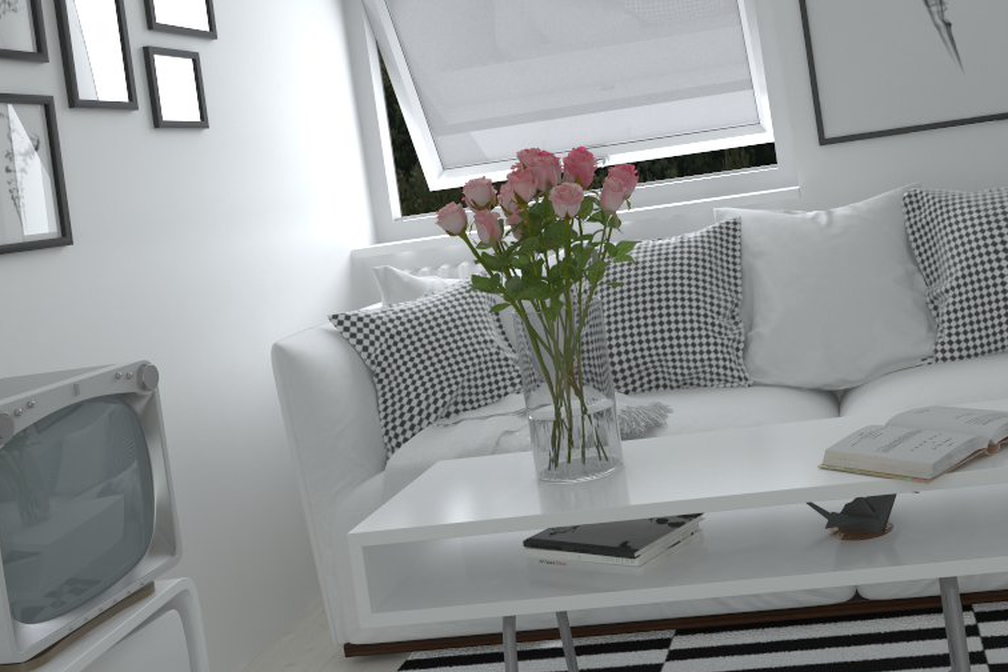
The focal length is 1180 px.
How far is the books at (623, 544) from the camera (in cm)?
212.2
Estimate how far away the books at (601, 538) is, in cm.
212.6
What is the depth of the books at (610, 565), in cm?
211.9
